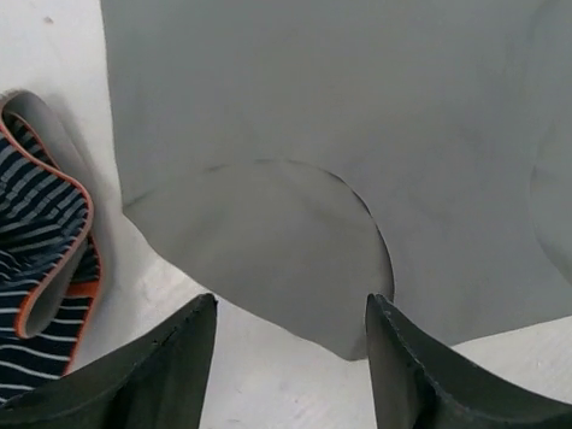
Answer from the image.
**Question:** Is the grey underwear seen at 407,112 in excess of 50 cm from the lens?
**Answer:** no

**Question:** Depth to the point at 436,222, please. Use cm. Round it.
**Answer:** Close to 24 cm.

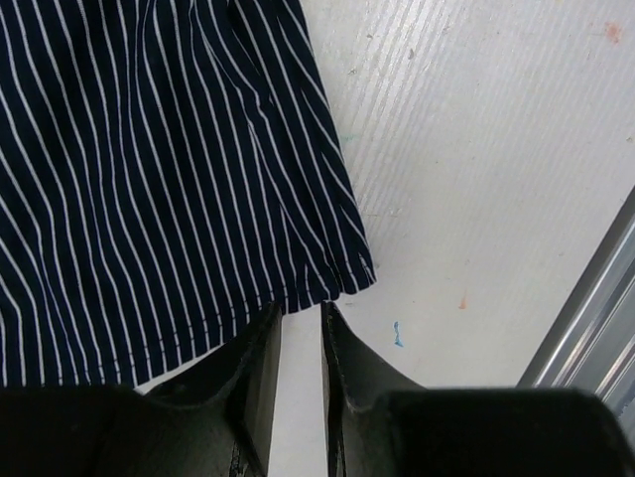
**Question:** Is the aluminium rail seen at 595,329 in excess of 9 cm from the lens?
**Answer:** yes

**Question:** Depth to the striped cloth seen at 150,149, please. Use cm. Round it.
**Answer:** Close to 15 cm.

